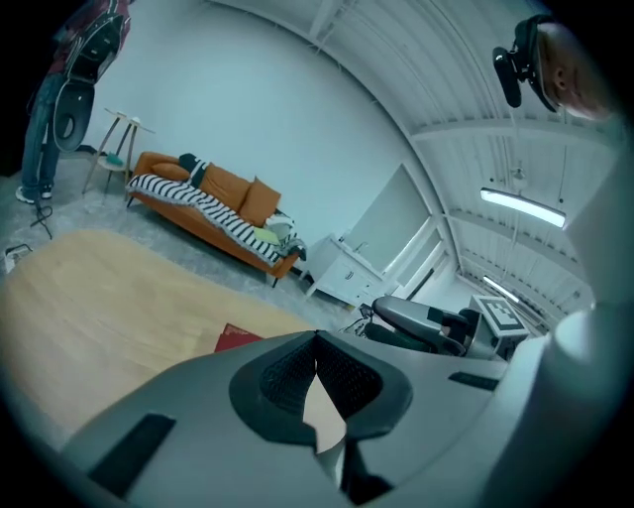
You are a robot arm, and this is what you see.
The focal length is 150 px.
Q1. Need the closer of the surface at (308, 243) and the orange sofa at pixel (226, 186) to the camera.
A1. orange sofa at pixel (226, 186)

Q2. What is the direct line distance between the orange sofa at pixel (226, 186) and the surface at (365, 229)? (in m)
A2. 2.03

Q3. Which one is deeper in the image, the surface at (413, 262) or the surface at (322, 253)?
A3. surface at (413, 262)

Q4. Would you say the surface at (357, 258) sits under 5 m away from the camera? True or false?
A4. true

Q5. Taking 0.6 m as the threshold, is the surface at (239, 187) beyond it from the camera? True or false?
A5. true

